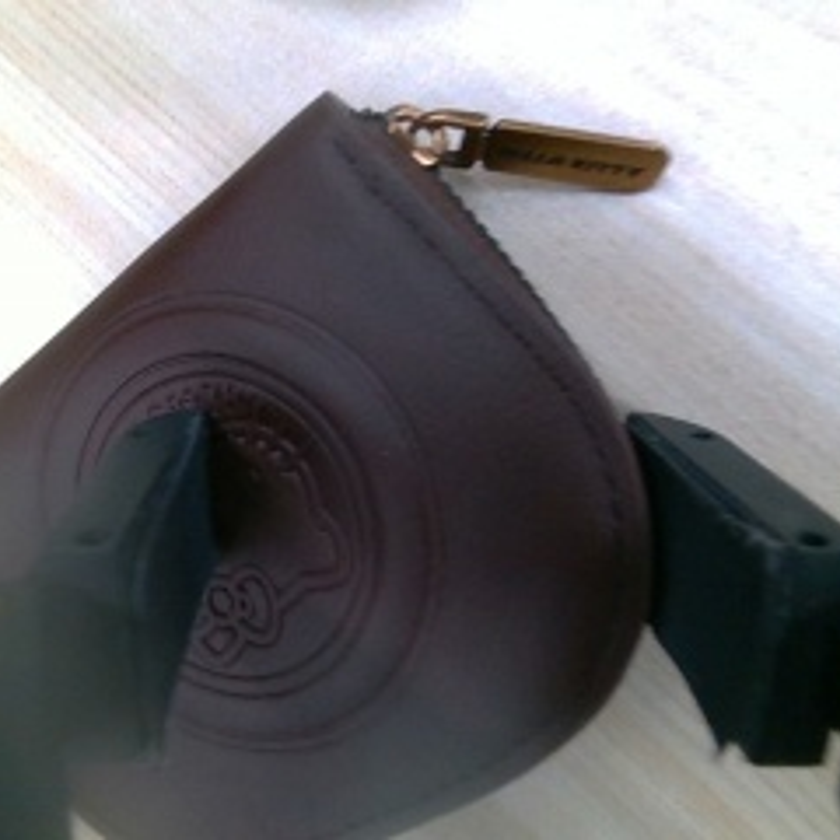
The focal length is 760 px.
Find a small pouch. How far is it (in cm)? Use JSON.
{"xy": [421, 621], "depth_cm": 9.8}
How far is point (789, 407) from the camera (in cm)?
10.4
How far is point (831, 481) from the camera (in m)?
0.104
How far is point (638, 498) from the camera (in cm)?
8.6
